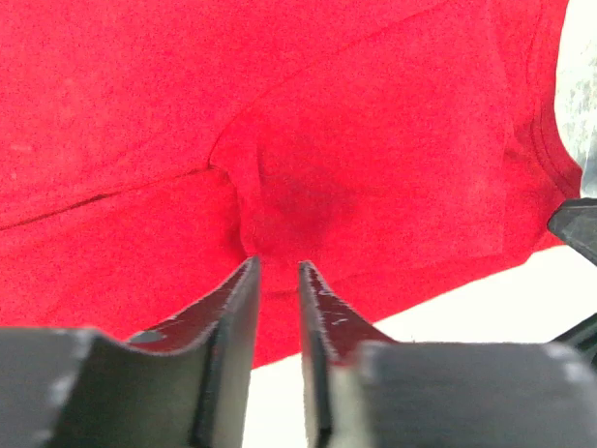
> If I'm looking through this camera, how far away is point column 461, row 178?
A) 16.1 cm
B) 25.3 cm
B
> Roughly how far is point column 104, row 315 from point column 66, row 434 in the actual scene?
A) 41.5 cm
B) 9.4 cm
C) 19.8 cm
D) 4.5 cm
C
> From the camera's point of view, which is nearer: point column 565, row 325 or point column 173, row 48?
A) point column 565, row 325
B) point column 173, row 48
B
> Would you say point column 104, row 315 sits under 51 cm away from the camera?
A) No
B) Yes
B
> How big is the depth gap between point column 422, row 288 and point column 335, row 177?
A) 7.8 cm
B) 3.5 cm
B
> How far are point column 173, row 48 and point column 461, row 178 from each other?
A) 79.2 cm
B) 39.1 cm
C) 19.3 cm
D) 9.5 cm
C
> How far is point column 565, row 325 from point column 422, row 288?
A) 16.4 cm
B) 9.4 cm
C) 5.4 cm
A
> how far away is point column 66, row 434 from the camera in this shot
A) 3.8 cm
B) 17.9 cm
C) 1.7 cm
D) 8.2 cm
A
